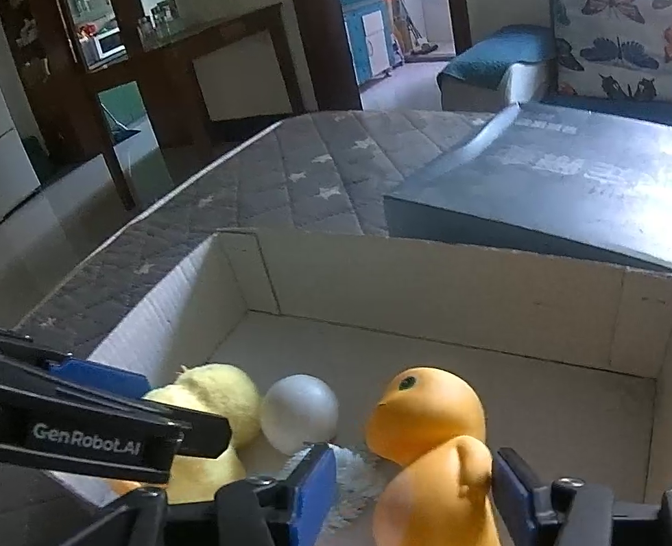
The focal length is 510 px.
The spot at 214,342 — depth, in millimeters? Roughly 331 millimeters
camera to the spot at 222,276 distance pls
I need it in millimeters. Roughly 331 millimeters
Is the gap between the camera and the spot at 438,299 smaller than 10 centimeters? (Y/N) N
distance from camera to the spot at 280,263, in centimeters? Roughly 31.3 centimeters
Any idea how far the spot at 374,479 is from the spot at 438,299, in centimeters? Roughly 10.3 centimeters
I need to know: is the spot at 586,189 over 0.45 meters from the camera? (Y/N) N
